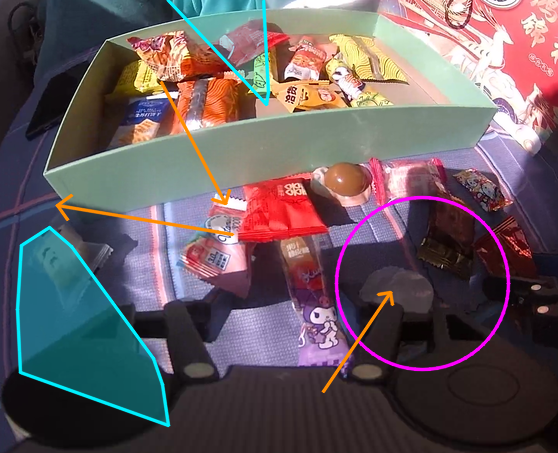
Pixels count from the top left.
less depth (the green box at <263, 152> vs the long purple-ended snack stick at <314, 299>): long purple-ended snack stick
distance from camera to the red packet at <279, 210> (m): 0.164
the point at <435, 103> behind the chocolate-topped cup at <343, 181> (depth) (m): 0.085
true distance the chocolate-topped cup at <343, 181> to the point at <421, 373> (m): 0.158
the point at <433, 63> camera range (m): 0.262
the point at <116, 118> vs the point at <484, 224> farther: point at <116, 118>
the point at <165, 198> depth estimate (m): 0.190
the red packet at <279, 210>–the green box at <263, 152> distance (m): 0.043
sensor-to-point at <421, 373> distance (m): 0.054
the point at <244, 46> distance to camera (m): 0.265
